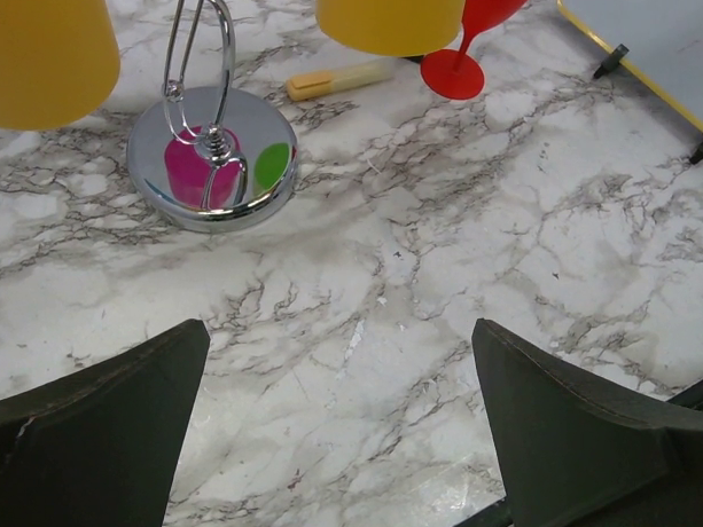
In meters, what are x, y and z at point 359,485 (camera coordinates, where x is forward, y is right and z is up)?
(0.320, 0.006, -0.160)

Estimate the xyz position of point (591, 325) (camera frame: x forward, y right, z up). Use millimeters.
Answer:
(402, 219, -57)

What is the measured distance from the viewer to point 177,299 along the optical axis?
1.160 ft

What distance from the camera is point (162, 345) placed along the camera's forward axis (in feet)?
0.39

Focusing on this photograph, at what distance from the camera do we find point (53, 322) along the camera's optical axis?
1.092 feet

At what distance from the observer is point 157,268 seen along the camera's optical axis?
0.36m

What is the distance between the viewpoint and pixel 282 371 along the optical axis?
13.53 inches

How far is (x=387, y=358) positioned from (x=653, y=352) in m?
0.25

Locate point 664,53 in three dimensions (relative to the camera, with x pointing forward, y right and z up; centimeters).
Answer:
(50.6, 35.8, 24.1)

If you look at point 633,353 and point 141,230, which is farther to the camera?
point 633,353

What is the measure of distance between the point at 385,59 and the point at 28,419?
0.50 meters

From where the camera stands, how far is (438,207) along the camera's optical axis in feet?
1.41

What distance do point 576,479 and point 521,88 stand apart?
52.0cm

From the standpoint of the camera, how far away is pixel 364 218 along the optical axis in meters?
0.41

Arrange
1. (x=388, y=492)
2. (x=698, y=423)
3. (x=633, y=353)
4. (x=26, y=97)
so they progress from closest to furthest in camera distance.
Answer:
(x=698, y=423) < (x=26, y=97) < (x=388, y=492) < (x=633, y=353)

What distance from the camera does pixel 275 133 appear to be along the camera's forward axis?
410mm

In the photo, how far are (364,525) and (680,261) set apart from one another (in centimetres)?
40.2

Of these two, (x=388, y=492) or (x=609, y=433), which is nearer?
(x=609, y=433)

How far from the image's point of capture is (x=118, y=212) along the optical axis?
1.233 feet

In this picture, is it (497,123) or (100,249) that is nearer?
(100,249)

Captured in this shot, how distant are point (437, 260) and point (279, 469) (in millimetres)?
216

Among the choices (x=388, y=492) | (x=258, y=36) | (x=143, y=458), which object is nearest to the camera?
(x=143, y=458)

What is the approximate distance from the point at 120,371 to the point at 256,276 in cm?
27.5
